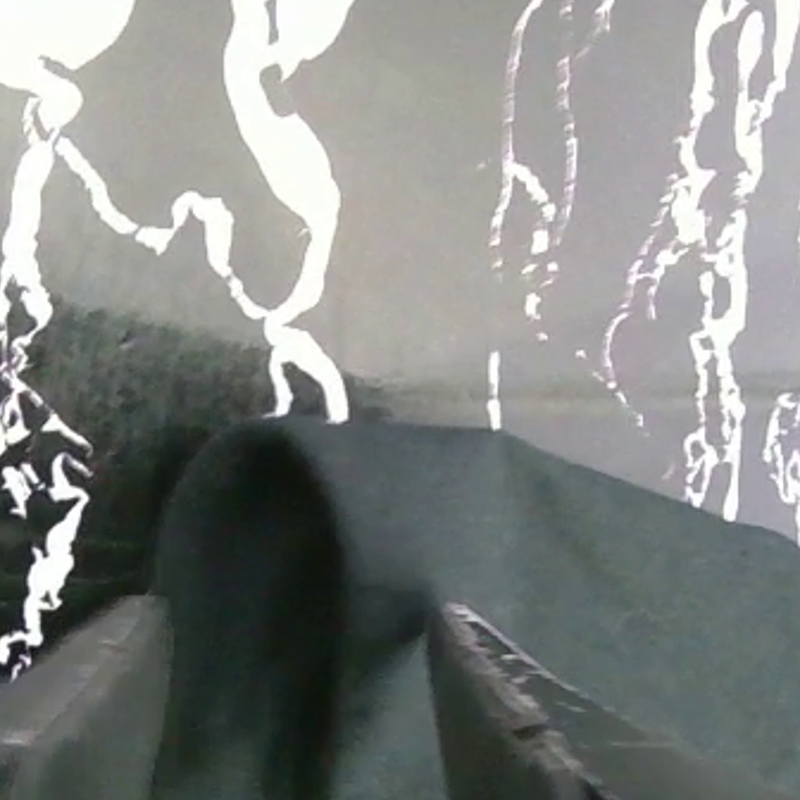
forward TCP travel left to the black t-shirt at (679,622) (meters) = 0.04
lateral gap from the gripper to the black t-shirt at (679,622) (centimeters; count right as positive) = 9
